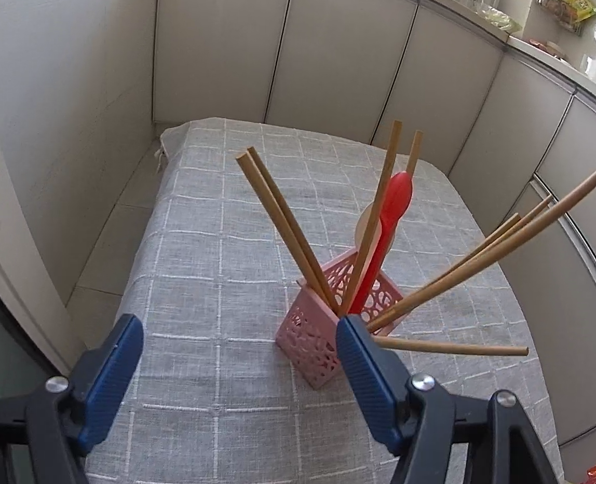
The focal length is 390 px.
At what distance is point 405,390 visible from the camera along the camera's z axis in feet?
0.234

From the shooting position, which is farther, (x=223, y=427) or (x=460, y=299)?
(x=460, y=299)

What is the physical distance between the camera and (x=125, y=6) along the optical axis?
1.756 ft

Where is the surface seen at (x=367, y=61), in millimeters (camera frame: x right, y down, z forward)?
(249, -579, 949)

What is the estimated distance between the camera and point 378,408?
0.238 ft

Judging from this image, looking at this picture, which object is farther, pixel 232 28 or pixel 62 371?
pixel 232 28

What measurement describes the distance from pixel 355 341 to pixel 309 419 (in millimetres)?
222

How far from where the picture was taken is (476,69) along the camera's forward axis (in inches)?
39.03

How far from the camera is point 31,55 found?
0.291m

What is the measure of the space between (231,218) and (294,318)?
0.200m

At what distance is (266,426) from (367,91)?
1056mm

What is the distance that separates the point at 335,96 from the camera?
103.0 centimetres

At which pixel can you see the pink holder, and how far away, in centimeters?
(323, 326), 24.7 centimeters

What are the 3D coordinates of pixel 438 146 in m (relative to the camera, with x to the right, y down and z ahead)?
(0.586, -0.381, 1.224)

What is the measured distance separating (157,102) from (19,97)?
0.694 m

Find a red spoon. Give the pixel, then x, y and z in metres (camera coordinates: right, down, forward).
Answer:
(383, 242), at (0.069, 0.000, 0.263)

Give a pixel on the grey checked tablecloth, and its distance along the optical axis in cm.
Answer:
(201, 232), 39.8 cm

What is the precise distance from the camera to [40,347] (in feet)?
0.888

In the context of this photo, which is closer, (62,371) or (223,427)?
(223,427)

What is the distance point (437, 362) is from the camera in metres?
0.356
